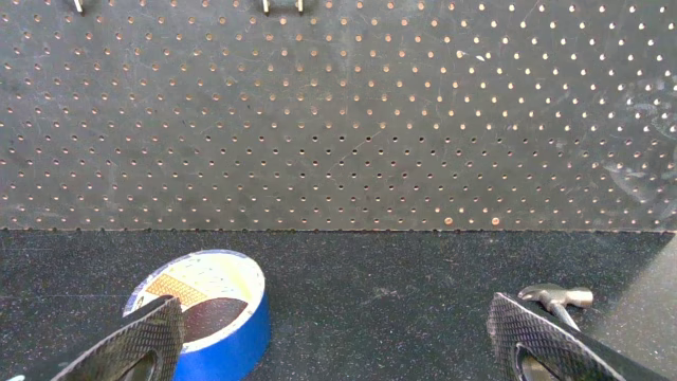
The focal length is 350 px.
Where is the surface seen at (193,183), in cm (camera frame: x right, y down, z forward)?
(-14.8, -1.1, 35.5)

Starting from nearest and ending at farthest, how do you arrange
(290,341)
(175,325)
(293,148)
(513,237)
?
(175,325) < (290,341) < (293,148) < (513,237)

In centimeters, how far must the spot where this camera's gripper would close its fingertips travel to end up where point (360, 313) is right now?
19.6

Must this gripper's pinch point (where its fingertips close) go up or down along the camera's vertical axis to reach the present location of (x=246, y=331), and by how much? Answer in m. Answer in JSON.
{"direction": "down", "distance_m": 0.060}

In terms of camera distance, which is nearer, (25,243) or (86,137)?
(86,137)

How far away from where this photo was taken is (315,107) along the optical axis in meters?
0.325

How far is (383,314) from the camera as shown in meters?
0.282

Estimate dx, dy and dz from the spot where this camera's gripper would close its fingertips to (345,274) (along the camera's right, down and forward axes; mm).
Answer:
(8, 44, 223)

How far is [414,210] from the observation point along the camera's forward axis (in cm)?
37.1

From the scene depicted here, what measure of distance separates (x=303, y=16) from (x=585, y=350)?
11.81 inches

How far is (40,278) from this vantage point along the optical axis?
1.029ft

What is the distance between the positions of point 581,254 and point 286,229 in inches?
12.01

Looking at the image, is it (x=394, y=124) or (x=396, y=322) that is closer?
(x=396, y=322)

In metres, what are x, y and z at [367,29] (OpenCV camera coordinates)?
(0.027, -0.142, 0.298)

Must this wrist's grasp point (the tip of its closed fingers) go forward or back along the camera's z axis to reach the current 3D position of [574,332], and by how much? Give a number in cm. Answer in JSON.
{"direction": "back", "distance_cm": 2.8}

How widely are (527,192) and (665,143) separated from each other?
13.8cm

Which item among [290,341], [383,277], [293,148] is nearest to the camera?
[290,341]

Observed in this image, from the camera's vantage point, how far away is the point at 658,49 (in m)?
0.307

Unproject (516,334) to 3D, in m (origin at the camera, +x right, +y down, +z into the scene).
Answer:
(0.044, 0.035, 0.084)

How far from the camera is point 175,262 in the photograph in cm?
26.5

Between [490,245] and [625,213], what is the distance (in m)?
0.159

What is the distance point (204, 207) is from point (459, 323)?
0.886 feet

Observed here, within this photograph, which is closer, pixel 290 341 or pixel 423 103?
pixel 290 341

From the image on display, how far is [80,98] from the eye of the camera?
31.8 cm

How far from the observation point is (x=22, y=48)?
11.80 inches

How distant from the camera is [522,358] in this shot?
82mm

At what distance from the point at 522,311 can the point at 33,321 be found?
0.351 m
